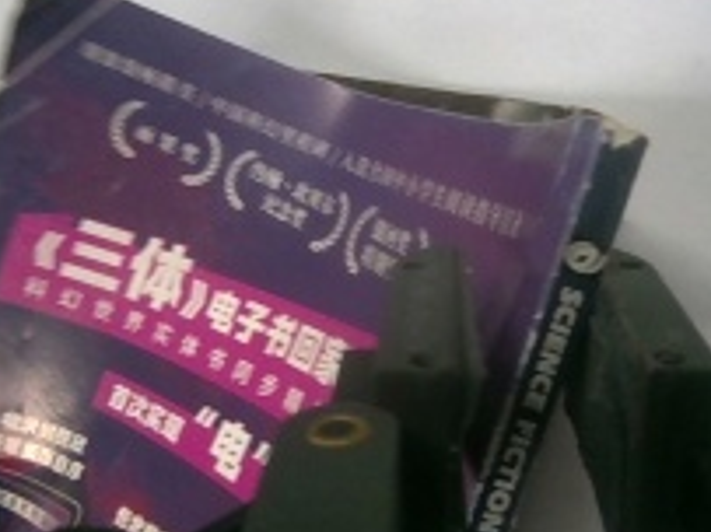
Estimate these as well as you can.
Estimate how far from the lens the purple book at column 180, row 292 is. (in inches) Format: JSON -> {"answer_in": 7}
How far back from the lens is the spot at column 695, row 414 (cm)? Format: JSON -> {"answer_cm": 7}
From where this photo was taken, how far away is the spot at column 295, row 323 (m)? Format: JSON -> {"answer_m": 0.16}
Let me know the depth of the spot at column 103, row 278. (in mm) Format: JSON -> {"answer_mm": 186}
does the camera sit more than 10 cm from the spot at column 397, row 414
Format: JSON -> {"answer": false}
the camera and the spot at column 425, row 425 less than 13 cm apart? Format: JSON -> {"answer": true}
